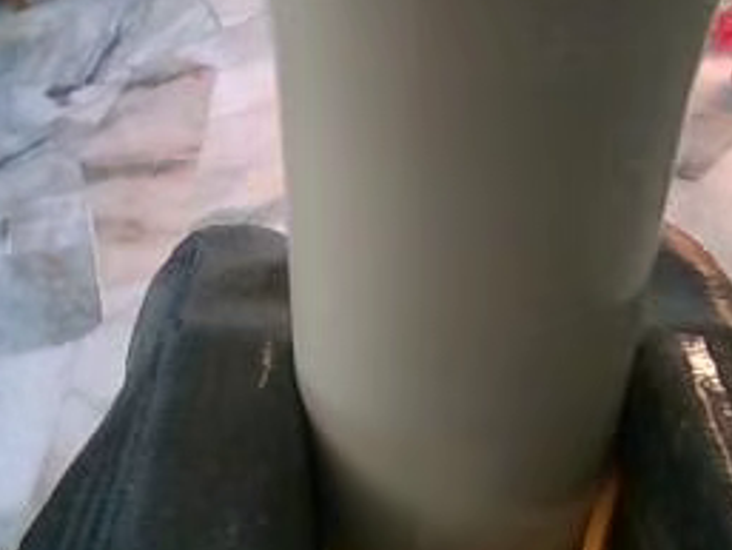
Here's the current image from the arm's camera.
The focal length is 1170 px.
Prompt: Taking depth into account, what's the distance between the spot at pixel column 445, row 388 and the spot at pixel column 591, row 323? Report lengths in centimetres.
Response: Approx. 0.9 cm

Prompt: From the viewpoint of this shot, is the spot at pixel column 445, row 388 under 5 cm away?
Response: No

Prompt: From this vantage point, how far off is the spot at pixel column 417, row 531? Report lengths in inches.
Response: Approx. 2.8 in

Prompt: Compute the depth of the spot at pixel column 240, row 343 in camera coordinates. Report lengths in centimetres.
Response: Approx. 7.2 cm

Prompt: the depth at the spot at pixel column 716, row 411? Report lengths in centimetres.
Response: Approx. 6.8 cm

